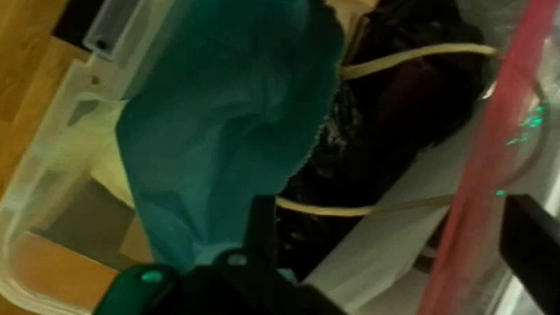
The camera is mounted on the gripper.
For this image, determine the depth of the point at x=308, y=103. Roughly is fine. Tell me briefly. Approximately 28 centimetres.
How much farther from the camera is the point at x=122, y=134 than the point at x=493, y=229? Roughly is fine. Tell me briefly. 14 centimetres.
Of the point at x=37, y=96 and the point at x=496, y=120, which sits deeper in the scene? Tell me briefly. The point at x=37, y=96, I'd say.
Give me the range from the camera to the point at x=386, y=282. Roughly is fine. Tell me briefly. Approximately 22 centimetres.
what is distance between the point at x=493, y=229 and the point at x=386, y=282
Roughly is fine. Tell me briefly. 6 centimetres
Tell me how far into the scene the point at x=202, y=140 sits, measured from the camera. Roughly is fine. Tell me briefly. Around 31 centimetres.
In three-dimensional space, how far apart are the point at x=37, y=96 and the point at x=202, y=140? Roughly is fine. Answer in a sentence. I'd say 102 centimetres.
